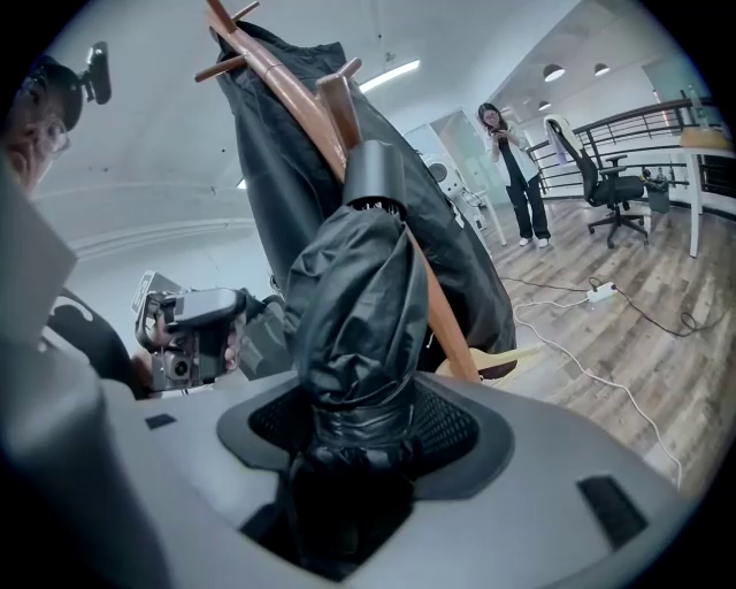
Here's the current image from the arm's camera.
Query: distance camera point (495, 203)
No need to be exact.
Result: Approximately 297 cm.
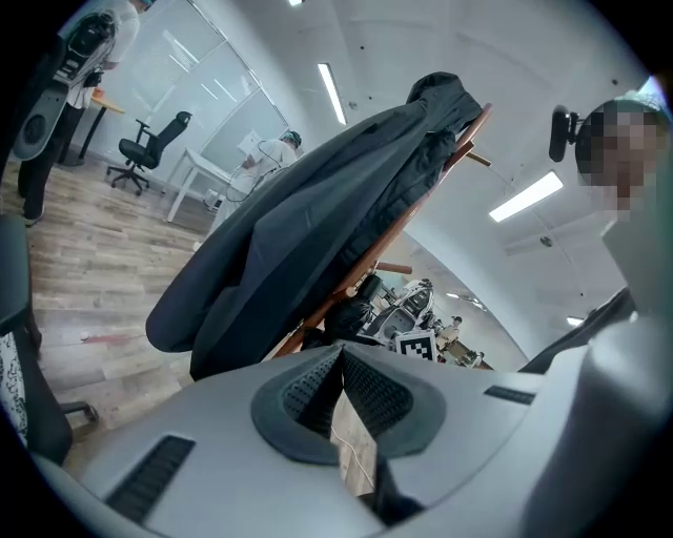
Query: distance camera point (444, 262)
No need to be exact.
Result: Approximately 305 cm.
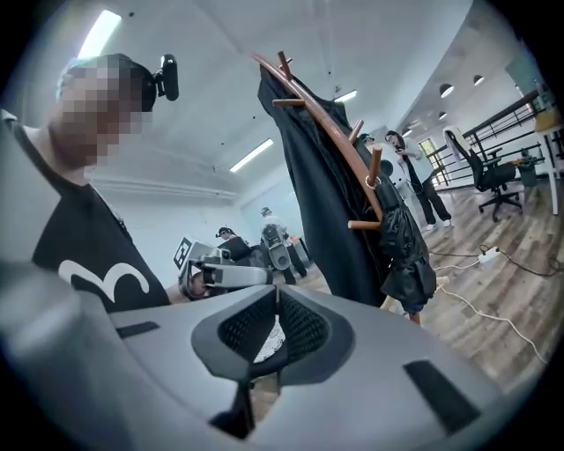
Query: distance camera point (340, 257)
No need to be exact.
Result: Approximately 37 cm.
